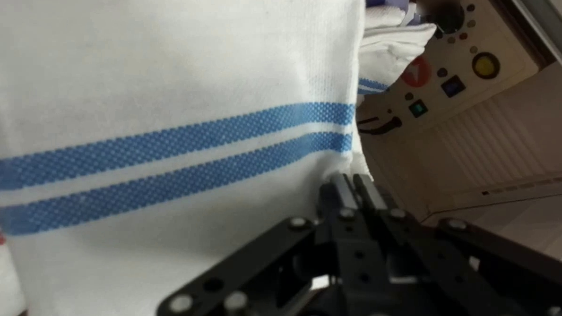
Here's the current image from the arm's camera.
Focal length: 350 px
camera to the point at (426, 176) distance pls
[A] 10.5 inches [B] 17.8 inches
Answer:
[B] 17.8 inches
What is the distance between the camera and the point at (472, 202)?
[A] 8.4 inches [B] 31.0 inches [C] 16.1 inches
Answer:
[C] 16.1 inches
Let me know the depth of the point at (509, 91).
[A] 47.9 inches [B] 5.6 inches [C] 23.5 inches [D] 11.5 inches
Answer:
[D] 11.5 inches
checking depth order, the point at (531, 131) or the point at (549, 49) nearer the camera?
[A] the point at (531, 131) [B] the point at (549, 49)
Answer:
[B] the point at (549, 49)
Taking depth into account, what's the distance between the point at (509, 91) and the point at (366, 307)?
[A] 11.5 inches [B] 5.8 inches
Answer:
[A] 11.5 inches
